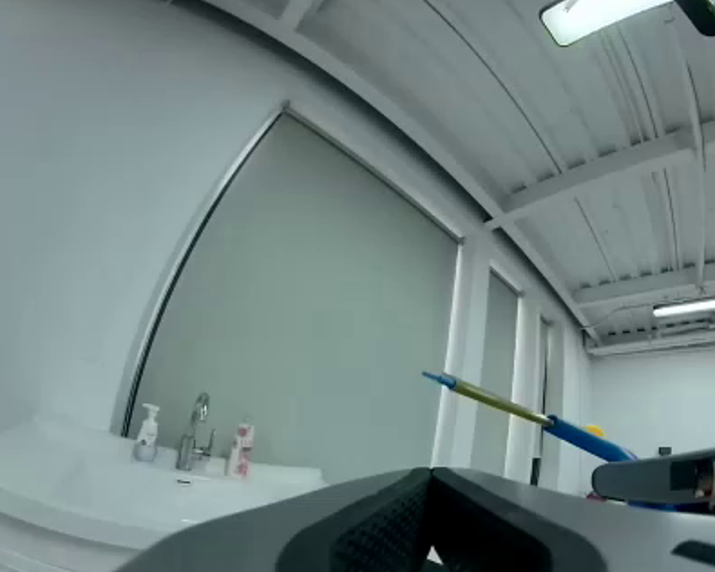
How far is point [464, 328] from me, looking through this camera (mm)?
1699 mm
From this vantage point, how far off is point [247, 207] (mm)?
1298 mm
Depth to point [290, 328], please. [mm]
1246 mm
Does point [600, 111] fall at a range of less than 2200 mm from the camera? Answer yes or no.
yes
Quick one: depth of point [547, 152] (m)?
1.529 m
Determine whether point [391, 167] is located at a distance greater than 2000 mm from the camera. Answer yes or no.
no
